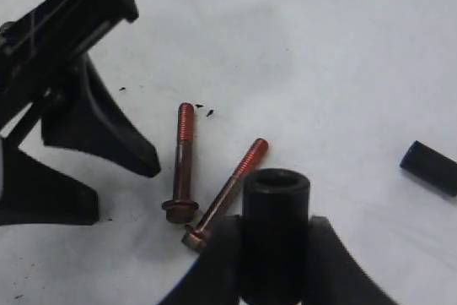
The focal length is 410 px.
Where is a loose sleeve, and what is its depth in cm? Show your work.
Position in the image: (434, 168)
Endpoints: (427, 183), (443, 155)
Size in the image = √((443 − 427)² + (183 − 155)²) = 32 px
Physical size ≈ 1.8 cm
Distance = focal length × physical size / size in the image = 410 × 1.8 / 32 = 23.1 cm
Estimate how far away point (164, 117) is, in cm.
26.1
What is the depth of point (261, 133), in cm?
25.5
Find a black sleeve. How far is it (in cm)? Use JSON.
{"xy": [274, 237], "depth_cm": 10.6}
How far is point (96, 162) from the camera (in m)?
0.252
